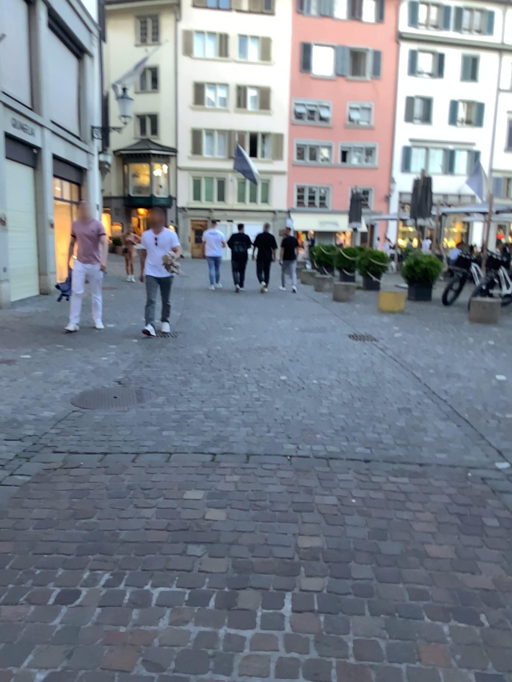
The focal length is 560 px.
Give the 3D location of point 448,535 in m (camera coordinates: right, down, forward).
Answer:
(0.85, 0.89, 2.49)

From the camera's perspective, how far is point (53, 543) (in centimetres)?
243

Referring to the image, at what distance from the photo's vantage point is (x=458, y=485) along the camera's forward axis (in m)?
3.02

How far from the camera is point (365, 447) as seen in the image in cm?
357

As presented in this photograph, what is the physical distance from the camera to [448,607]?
200 cm

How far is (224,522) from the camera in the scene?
2.58 m

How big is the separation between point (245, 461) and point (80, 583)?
1.36 meters

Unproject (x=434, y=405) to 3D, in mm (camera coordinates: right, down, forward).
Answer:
(1436, 571, 4496)

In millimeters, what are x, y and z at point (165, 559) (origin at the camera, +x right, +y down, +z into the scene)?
(-362, 914, 2275)

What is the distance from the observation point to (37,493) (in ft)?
9.65

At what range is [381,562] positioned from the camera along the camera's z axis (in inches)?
89.0

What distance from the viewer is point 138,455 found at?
341cm

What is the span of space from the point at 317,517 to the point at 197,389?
2406mm

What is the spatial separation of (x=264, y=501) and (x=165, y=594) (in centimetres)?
84

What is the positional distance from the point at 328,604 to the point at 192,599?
1.59 feet

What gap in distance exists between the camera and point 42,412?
168 inches
